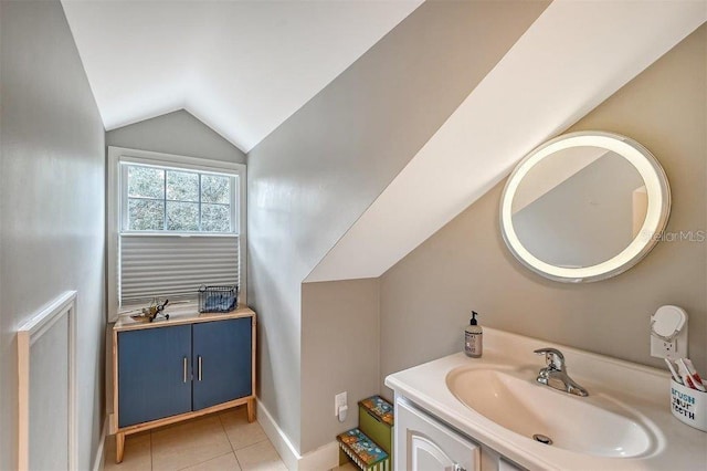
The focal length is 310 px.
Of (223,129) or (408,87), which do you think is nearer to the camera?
(408,87)

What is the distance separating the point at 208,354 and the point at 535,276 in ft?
7.02

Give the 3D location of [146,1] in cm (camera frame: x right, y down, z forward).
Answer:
(-80, -90, 119)

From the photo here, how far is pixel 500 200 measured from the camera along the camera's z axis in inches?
56.4

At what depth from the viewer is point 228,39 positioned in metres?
1.51

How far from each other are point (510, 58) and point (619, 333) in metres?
1.02

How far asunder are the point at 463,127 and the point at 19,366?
140 centimetres

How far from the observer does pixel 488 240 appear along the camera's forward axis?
1490 mm

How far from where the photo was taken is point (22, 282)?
75 centimetres

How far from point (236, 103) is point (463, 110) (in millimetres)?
1660

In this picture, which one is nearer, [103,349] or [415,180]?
[415,180]

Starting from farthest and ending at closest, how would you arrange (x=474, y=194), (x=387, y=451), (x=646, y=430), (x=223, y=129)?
(x=223, y=129) > (x=387, y=451) > (x=474, y=194) > (x=646, y=430)

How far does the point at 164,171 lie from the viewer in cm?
252

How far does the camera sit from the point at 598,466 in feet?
2.40

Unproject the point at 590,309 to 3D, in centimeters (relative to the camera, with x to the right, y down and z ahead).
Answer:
(90, 28, 117)

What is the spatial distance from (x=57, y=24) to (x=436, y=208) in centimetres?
158

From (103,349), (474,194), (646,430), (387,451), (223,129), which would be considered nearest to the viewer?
(646,430)

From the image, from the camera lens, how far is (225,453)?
2029 millimetres

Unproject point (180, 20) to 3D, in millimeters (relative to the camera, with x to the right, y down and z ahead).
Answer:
(-770, -957, 1377)

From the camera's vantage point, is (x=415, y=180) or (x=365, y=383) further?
(x=365, y=383)

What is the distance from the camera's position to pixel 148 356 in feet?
6.73

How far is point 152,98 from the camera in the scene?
2094mm

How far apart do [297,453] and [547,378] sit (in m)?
1.45
